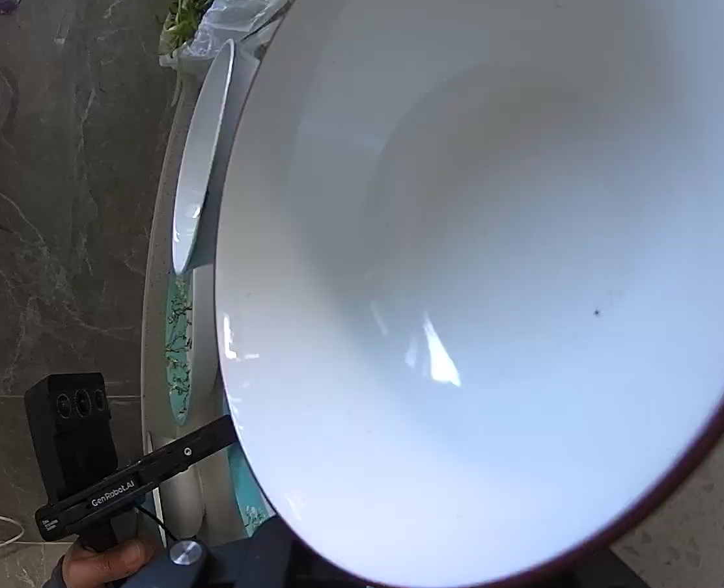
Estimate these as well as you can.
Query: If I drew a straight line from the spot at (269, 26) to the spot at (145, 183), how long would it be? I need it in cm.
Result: Close to 27.9 centimeters.
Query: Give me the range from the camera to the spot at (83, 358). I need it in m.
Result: It's about 0.459 meters away.
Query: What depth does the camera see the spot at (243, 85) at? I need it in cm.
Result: 12.9 centimeters from the camera.
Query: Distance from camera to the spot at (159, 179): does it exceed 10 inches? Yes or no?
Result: Yes
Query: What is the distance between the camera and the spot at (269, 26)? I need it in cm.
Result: Looks like 20.6 centimeters.
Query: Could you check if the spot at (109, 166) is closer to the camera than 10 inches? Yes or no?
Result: No
